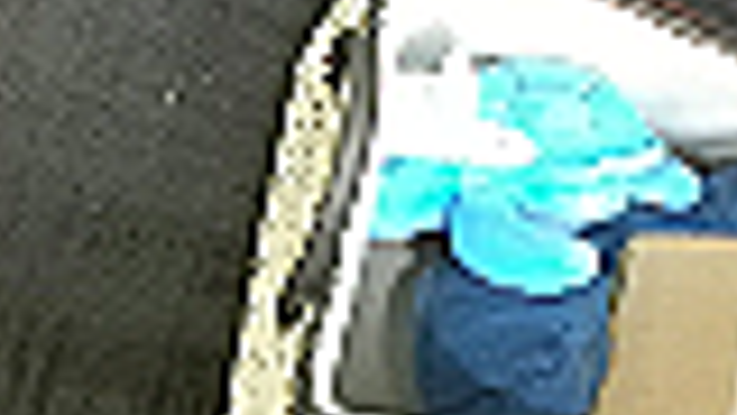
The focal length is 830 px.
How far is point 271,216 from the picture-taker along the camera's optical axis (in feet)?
1.772

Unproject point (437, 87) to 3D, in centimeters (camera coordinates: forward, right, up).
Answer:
(47.5, 4.0, 6.6)

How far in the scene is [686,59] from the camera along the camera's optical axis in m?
0.513

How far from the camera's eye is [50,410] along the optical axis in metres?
0.495

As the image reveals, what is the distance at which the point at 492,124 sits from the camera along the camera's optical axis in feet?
1.607

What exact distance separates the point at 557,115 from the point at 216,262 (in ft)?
0.775

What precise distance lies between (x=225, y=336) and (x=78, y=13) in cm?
22.4

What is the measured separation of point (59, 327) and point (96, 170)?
100 mm

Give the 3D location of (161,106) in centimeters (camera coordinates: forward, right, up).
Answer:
(56.4, -13.3, 6.4)

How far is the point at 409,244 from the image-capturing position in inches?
21.22

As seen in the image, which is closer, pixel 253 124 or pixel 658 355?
pixel 658 355

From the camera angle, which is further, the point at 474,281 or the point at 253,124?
the point at 253,124

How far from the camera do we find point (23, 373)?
49.5 centimetres

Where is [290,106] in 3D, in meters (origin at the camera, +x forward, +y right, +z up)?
(0.569, -0.050, 0.066)

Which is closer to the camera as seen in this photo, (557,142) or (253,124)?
(557,142)

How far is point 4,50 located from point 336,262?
11.18 inches

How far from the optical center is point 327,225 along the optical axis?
371mm

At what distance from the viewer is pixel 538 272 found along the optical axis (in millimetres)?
454

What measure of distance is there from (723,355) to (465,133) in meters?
0.188

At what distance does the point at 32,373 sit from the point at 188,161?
6.42 inches

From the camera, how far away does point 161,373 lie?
20.48 inches
